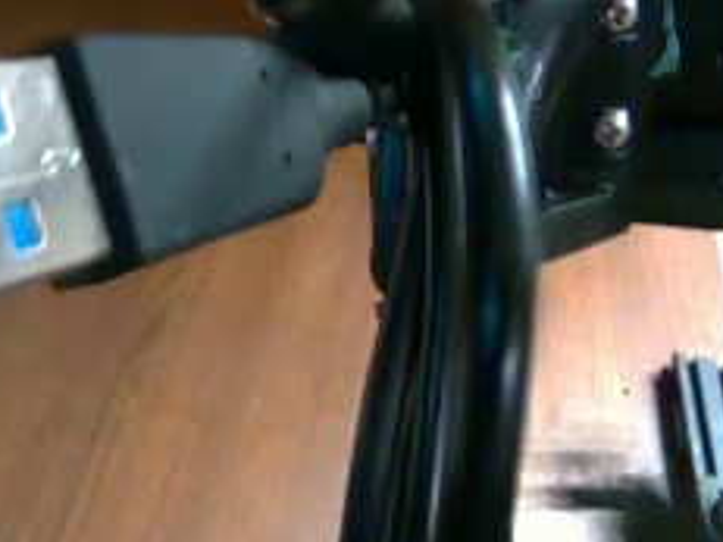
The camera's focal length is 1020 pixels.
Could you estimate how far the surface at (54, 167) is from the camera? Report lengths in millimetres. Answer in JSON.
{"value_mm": 93}
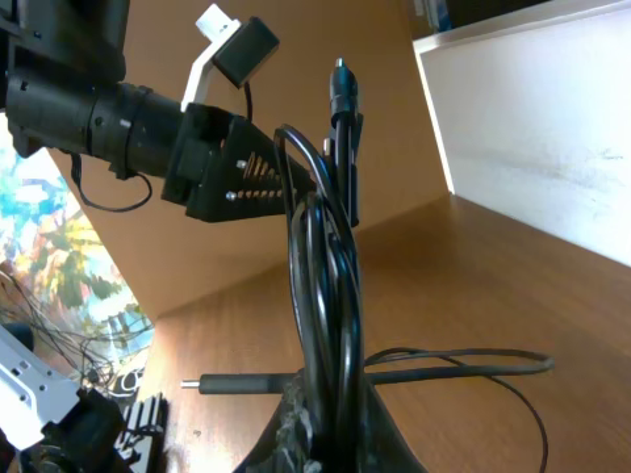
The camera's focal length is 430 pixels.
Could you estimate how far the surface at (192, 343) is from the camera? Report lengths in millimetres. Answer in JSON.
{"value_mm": 868}
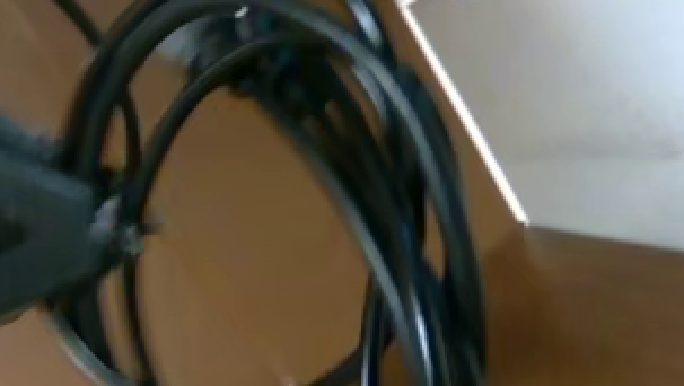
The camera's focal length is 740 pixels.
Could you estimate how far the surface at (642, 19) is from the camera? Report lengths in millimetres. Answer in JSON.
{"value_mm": 626}
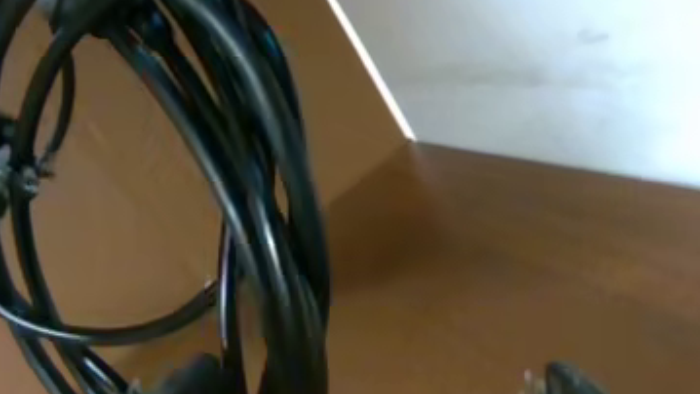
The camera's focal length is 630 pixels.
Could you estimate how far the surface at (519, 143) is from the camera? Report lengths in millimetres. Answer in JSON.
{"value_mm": 835}
